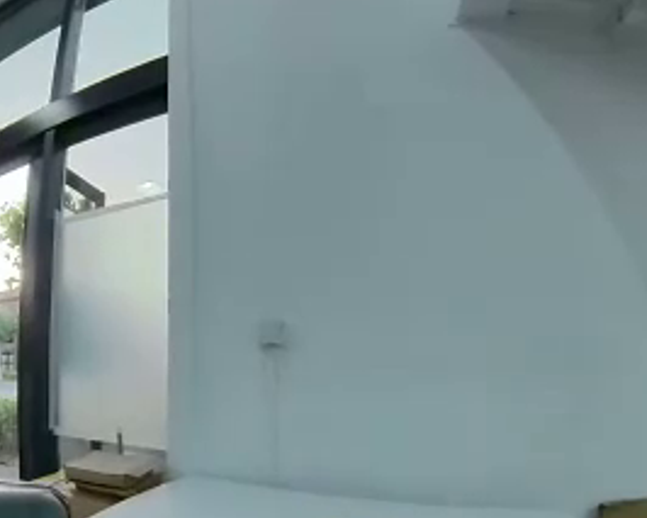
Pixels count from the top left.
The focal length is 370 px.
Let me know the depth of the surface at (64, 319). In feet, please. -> about 5.3 ft
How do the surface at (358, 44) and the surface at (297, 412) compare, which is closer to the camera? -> the surface at (297, 412)
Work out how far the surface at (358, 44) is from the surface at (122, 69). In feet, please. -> about 4.7 ft
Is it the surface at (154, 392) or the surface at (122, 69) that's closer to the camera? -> the surface at (154, 392)
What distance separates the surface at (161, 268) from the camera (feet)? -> about 5.3 ft
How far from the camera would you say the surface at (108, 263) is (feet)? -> about 5.5 ft
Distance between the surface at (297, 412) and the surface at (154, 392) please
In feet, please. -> about 2.5 ft
